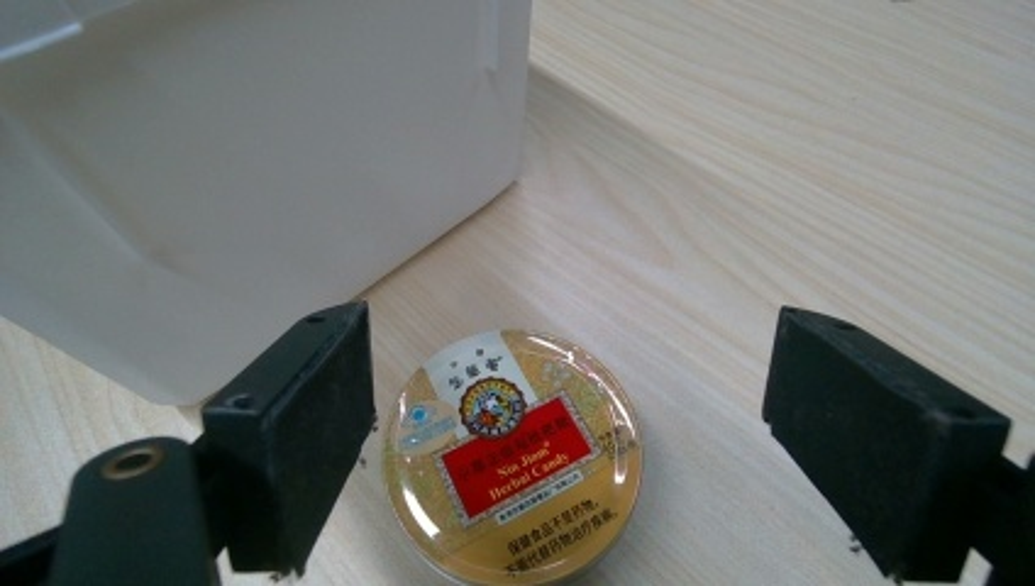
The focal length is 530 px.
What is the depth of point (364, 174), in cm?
15.4
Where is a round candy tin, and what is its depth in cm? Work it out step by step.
Position in the image: (516, 452)
Edge pixels: (384, 456), (640, 456)
Apparent size = 640 − 384 = 256 px
Real size ≈ 6.8 cm
Distance = focal length × real size / apparent size = 530 × 6.8 / 256 = 14.1 cm
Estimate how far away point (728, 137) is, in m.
0.24
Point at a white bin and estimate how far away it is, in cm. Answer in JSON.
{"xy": [252, 142], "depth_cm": 12.1}
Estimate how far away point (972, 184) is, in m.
0.23
